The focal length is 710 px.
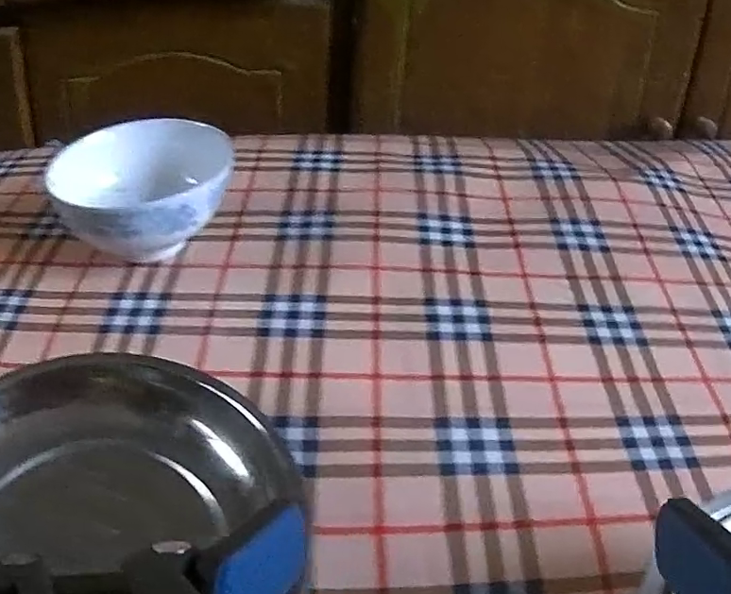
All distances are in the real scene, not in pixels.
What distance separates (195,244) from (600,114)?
0.489 metres

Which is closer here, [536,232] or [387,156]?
[536,232]

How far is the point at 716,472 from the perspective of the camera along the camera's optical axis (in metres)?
0.334

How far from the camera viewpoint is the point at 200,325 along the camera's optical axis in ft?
1.382

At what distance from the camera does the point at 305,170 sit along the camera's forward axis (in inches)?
22.57

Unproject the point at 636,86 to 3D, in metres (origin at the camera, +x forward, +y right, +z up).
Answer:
(0.725, 0.294, 0.241)

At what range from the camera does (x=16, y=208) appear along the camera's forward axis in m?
0.528

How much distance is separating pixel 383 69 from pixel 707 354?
0.475 m

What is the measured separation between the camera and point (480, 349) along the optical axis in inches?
16.16

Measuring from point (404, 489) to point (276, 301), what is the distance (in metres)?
0.159

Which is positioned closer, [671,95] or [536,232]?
[536,232]

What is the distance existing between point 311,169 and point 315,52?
23.2 cm

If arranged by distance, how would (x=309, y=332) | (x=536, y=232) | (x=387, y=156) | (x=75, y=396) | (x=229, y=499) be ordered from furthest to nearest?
(x=387, y=156)
(x=536, y=232)
(x=309, y=332)
(x=75, y=396)
(x=229, y=499)

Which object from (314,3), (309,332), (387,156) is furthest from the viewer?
(314,3)

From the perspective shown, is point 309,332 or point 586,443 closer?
point 586,443

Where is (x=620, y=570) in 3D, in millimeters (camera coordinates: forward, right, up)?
(289, 113, -125)

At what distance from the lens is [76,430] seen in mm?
339

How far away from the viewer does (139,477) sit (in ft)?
1.073

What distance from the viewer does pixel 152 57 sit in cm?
74.0

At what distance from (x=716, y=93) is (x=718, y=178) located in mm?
177

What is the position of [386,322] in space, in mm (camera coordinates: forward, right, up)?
(427, 13, -15)

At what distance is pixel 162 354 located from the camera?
0.401 m

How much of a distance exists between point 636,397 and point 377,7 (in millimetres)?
502
